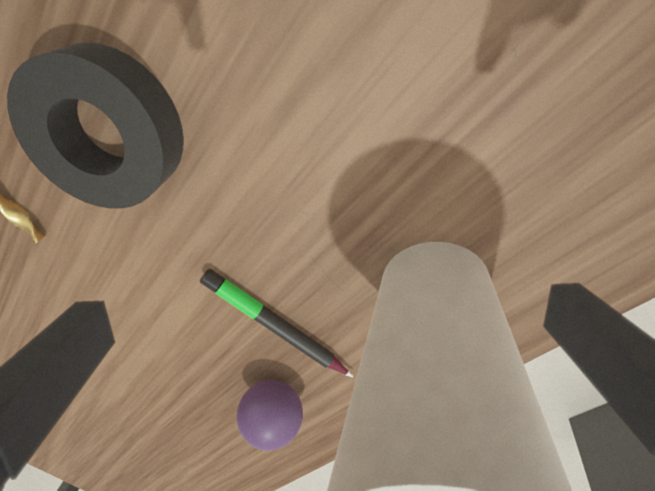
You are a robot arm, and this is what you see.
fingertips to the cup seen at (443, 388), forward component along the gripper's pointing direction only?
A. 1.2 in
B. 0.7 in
B
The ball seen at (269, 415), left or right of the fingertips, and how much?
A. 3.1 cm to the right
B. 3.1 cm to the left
B
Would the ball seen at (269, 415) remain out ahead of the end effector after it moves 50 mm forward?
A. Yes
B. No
A
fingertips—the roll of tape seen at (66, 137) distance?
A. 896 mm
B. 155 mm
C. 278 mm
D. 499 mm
B
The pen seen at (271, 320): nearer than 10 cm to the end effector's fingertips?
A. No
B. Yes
A
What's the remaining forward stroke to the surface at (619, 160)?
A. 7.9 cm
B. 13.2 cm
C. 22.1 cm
A
